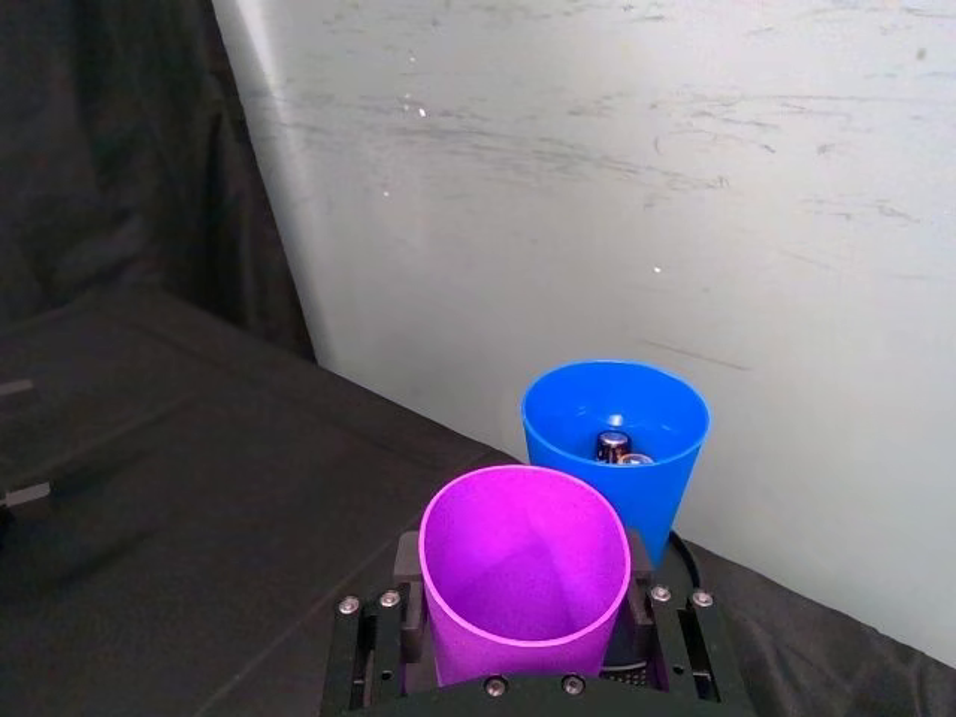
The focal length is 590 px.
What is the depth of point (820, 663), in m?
0.297
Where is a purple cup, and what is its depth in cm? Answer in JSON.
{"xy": [523, 545], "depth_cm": 15.2}
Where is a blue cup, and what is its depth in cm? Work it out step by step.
Pixel: (578, 402)
Opposite edges: (548, 372), (685, 486)
Size in the image = √((685 − 548)² + (486 − 372)²) = 178 px
Actual size ≈ 6.4 cm
Depth = focal length × actual size ÷ size in the image = 590 × 6.4 ÷ 178 = 21.2 cm
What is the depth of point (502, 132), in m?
0.667
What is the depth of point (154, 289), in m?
0.751
